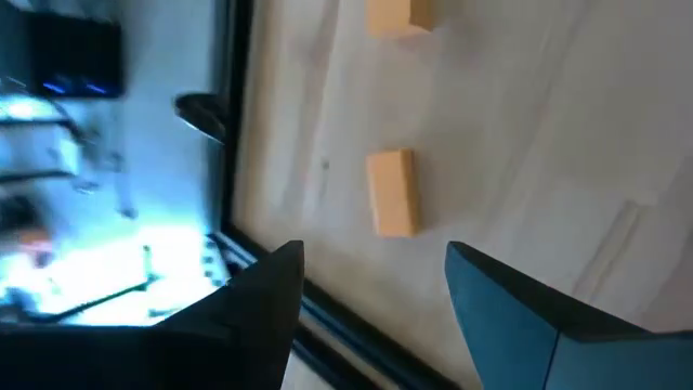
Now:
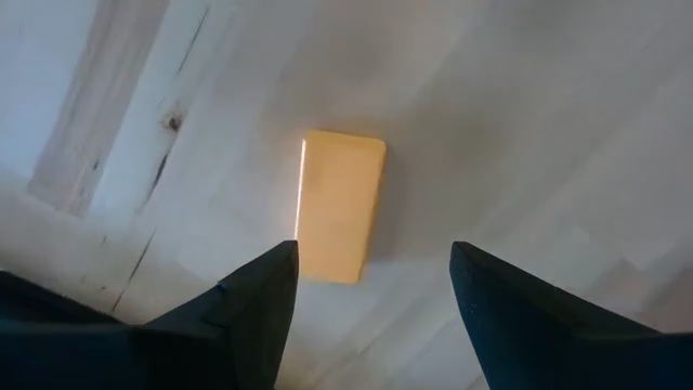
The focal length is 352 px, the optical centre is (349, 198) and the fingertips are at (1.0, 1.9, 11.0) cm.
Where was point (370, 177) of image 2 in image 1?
[398, 170]
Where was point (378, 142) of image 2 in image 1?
[398, 153]
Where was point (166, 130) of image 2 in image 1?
[323, 170]
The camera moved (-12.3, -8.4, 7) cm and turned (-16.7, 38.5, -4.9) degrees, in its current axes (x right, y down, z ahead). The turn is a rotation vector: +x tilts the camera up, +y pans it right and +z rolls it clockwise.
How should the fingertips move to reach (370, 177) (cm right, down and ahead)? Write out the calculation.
Match in image 1: (398, 170)
Lens distortion: small
Without the rotation = (398, 170) rotated by (16.7, -38.5, 4.9) degrees = (142, 37)
Shift in x = 142 − 370 = -228 px
Pixels from centre = 142 − 349 = -207 px
Depth = (focal length × move right − pixels from centre × move ahead) ÷ shift = (352 × (-12.3) − (-207) × 7) ÷ (-228) = (-4329.6 − (-1449)) ÷ (-228) = -2880.6 ÷ (-228) = 12.6 cm
Right of the camera = (x − centre x) × depth ÷ focal length = (370 − 349) × 12.6 ÷ 352 = 0.8 cm
Down from the camera = (y − centre y) × depth ÷ focal length = (177 − 198) × 12.6 ÷ 352 = -0.8 cm
Offset = (right, down, depth) − fingertips = (0.8, -0.8, 12.6) − (1.0, 1.9, 11.0) = (-0.2, -2.7, 1.6) cm
Would closing now pinch that exact spot? no
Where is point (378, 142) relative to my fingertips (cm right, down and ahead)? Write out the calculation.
Match in image 1: (398, 153)
Lens distortion: small
Without the rotation = (398, 153) rotated by (16.7, -38.5, 4.9) degrees = (142, 14)
Shift in x = 142 − 378 = -236 px
Pixels from centre = 142 − 349 = -207 px
Depth = (focal length × move right − pixels from centre × move ahead) ÷ shift = (352 × (-12.3) − (-207) × 7) ÷ (-236) = (-4329.6 − (-1449)) ÷ (-236) = -2880.6 ÷ (-236) = 12.2 cm
Right of the camera = (x − centre x) × depth ÷ focal length = (378 − 349) × 12.2 ÷ 352 = 1.0 cm
Down from the camera = (y − centre y) × depth ÷ focal length = (142 − 198) × 12.2 ÷ 352 = -1.9 cm
Offset = (right, down, depth) − fingertips = (1.0, -1.9, 12.2) − (1.0, 1.9, 11.0) = (0.0, -3.8, 1.2) cm
Would closing now pinch that exact spot? no
